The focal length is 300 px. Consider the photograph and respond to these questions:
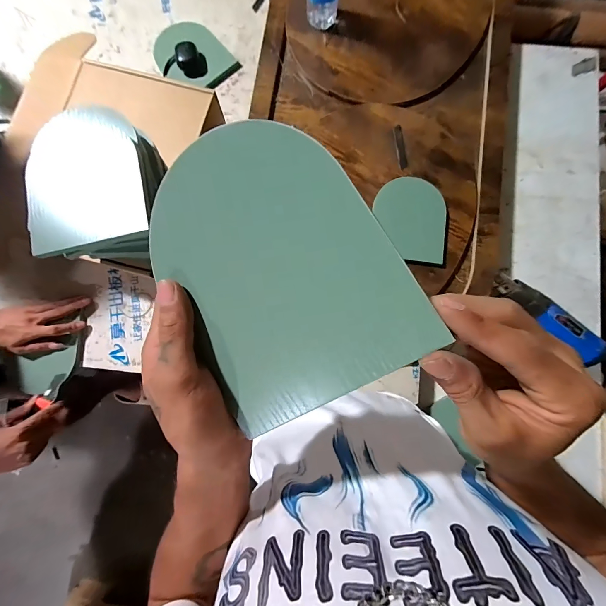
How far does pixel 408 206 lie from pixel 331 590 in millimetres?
596

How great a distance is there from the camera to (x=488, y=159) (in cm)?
64.0

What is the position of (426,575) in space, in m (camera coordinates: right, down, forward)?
(0.071, 0.157, 0.175)

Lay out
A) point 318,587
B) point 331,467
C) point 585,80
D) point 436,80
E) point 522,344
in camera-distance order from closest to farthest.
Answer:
point 522,344, point 318,587, point 331,467, point 436,80, point 585,80

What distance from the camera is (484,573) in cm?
17.0

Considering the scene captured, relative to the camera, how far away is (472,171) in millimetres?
643

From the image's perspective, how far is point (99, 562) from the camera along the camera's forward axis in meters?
1.21

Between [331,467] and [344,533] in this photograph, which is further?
[331,467]

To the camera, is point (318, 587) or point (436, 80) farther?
point (436, 80)

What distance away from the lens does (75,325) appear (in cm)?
59.7

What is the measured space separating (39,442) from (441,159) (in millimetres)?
968

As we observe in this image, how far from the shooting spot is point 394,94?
66.2 cm

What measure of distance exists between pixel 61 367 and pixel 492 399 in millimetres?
719

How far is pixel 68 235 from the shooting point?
41.2cm

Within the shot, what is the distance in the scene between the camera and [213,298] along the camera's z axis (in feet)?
0.67

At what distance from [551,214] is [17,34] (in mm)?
1298

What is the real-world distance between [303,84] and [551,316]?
28.02 inches

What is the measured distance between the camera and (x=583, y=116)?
722 mm

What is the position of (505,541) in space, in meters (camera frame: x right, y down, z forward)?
(0.125, 0.148, 0.188)

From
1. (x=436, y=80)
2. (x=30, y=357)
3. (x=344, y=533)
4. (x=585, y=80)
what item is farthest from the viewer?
(x=585, y=80)

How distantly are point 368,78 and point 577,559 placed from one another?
0.81 m

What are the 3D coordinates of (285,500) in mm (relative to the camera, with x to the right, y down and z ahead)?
(-14, 158, 241)
